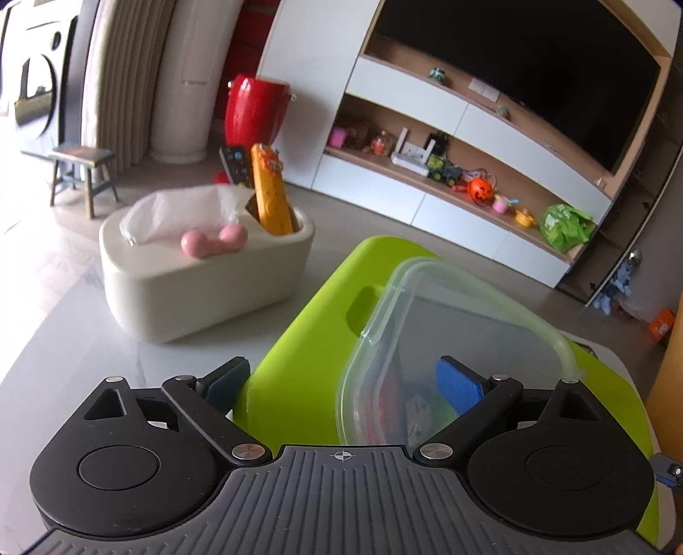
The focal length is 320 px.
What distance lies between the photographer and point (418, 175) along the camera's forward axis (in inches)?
65.38

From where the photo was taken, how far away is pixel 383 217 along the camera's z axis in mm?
1674

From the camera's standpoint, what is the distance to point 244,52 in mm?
1319

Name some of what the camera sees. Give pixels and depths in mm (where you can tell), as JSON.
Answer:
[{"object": "lime-green plastic tray", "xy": [307, 342]}, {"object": "clear lidded plastic box", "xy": [461, 325]}, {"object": "cream tissue holder", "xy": [192, 290], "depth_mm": 285}, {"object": "white marble table", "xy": [64, 342]}, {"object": "orange remote", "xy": [269, 192], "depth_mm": 382}, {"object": "black remote", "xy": [235, 165], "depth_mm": 382}]

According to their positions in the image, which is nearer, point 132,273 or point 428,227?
point 132,273

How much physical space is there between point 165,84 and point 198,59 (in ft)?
0.656

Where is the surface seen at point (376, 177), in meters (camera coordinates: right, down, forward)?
(0.171, -0.522, 1.569)

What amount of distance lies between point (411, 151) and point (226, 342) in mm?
1694

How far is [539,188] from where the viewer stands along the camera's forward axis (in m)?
1.694

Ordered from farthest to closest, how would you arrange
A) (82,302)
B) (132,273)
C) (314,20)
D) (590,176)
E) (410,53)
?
(590,176), (410,53), (314,20), (82,302), (132,273)

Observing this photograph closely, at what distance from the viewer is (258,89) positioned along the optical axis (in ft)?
3.469

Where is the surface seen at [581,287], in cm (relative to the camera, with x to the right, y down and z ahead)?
(178.9, 5.0, 192.9)

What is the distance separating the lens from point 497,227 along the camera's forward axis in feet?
5.416

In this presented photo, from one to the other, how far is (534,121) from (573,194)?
0.479 m

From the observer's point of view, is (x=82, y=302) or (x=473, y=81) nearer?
(x=82, y=302)

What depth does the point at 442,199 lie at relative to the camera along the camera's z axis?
159.9 cm

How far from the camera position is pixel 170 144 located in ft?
4.448

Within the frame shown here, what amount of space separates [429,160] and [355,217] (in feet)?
1.886
